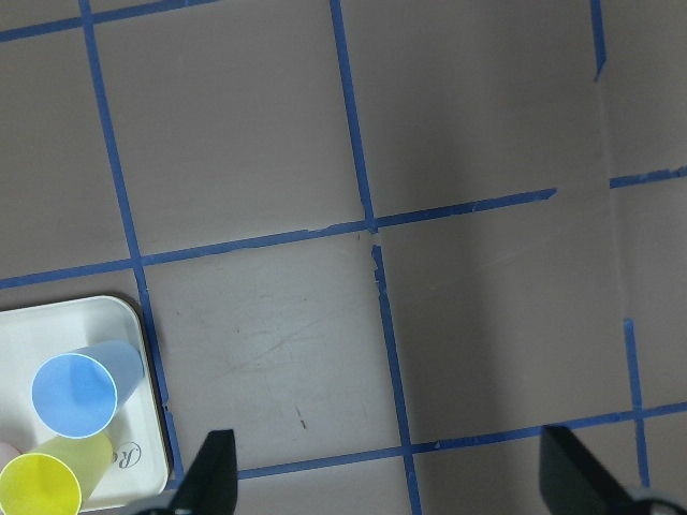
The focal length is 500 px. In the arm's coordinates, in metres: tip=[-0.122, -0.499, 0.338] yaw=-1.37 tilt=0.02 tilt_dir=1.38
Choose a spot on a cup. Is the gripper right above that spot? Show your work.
Cup: pixel (82, 385)
Going straight down, the gripper lands at: (365, 283)
Error right in the picture ~ -0.267 m
Error up in the picture ~ -0.089 m
Picture right, in the arm's axes = (cos(yaw), sin(yaw)) = (cos(-1.37), sin(-1.37)) = (0.199, -0.980)
Picture up, in the arm's axes = (-sin(yaw), cos(yaw)) = (0.980, 0.199)
Move = error right * picture right + error up * picture up = -0.267 * (0.199, -0.980) + (-0.089) * (0.980, 0.199) = (-0.140, 0.244) m
New position = tip + move = (-0.122, -0.499) + (-0.140, 0.244) = (-0.262, -0.255) m
Length of the move = sqrt((-0.140)**2 + 0.244**2) = 0.281 m
Lined up (within 0.02 m)? 0.281 >= 0.02, so no
